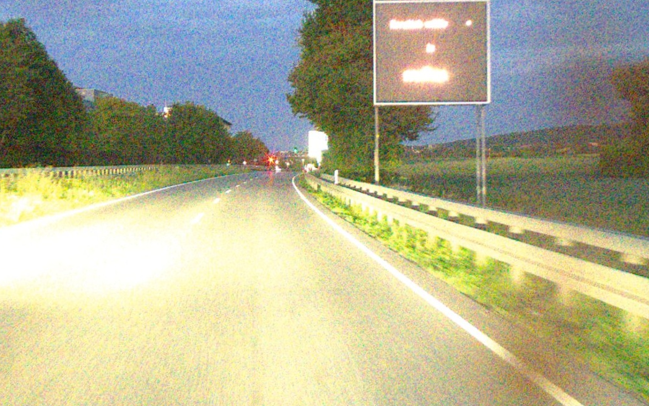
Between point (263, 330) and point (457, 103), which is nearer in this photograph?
point (263, 330)

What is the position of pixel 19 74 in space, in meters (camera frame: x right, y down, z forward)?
(-20.75, -8.33, 66.76)

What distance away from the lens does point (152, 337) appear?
28.5 ft

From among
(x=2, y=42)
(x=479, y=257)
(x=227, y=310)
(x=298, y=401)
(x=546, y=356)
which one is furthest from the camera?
(x=2, y=42)

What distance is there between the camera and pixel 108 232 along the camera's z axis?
20.5 metres

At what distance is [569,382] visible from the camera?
23.7ft

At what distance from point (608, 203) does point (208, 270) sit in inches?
1076

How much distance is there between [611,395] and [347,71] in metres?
48.0

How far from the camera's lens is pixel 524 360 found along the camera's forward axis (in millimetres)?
7997

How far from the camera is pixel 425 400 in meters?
6.61

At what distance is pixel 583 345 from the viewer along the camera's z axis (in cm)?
904

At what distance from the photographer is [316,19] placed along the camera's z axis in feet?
193

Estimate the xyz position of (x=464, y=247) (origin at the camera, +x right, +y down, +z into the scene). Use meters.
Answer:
(2.43, 0.73, 17.71)

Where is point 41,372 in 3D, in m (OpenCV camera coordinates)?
(-2.06, 1.17, 7.21)

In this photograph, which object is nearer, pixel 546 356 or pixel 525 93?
pixel 546 356

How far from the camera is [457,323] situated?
32.4 ft

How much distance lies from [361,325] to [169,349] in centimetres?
215

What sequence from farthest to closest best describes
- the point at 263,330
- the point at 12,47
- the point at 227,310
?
the point at 12,47 > the point at 227,310 > the point at 263,330

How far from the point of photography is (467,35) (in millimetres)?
31480

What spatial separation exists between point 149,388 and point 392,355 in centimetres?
218

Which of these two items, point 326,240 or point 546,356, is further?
point 326,240

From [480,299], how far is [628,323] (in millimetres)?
2491

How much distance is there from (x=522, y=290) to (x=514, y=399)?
6.57 metres
